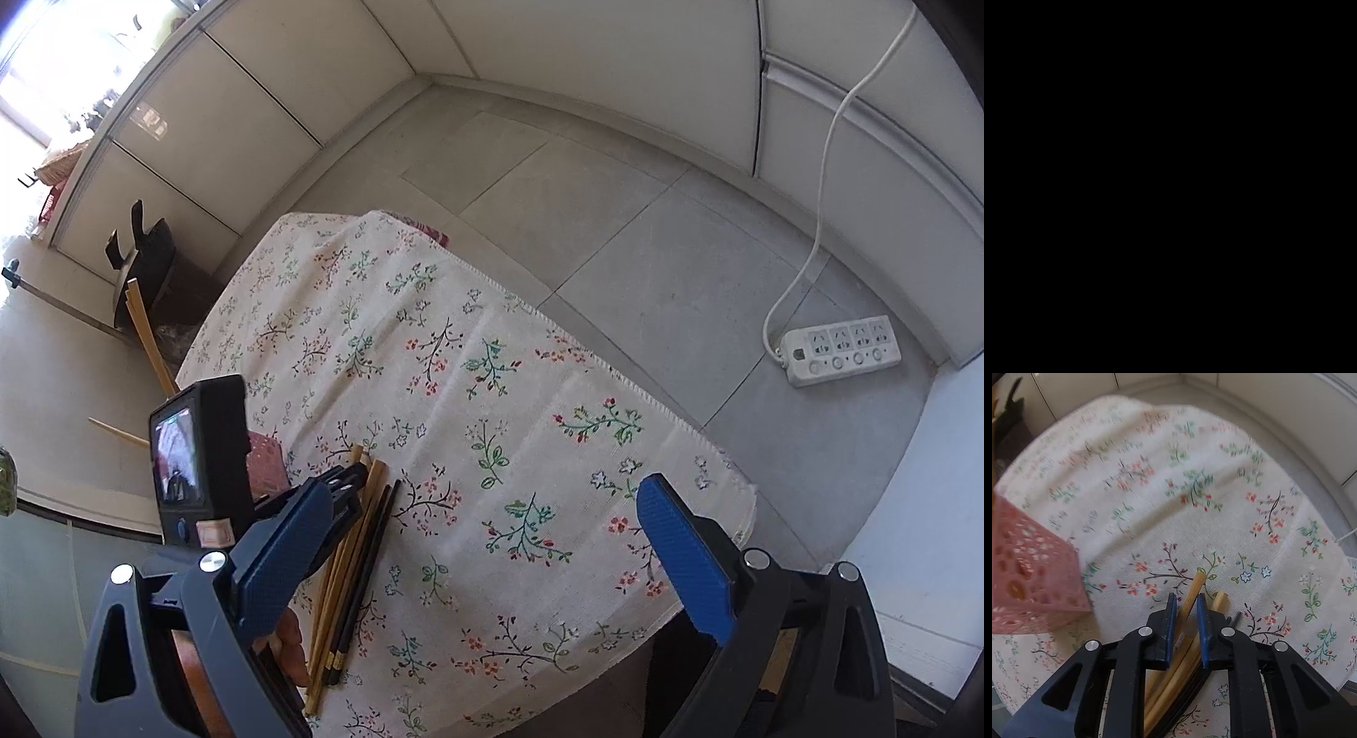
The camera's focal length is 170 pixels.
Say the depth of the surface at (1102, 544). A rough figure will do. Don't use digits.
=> fifteen centimetres
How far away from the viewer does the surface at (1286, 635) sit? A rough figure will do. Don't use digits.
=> eleven centimetres
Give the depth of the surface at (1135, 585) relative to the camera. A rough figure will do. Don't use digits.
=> fourteen centimetres
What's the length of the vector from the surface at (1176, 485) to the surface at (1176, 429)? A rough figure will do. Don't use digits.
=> ten centimetres
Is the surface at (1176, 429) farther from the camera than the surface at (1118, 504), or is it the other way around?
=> the surface at (1176, 429)
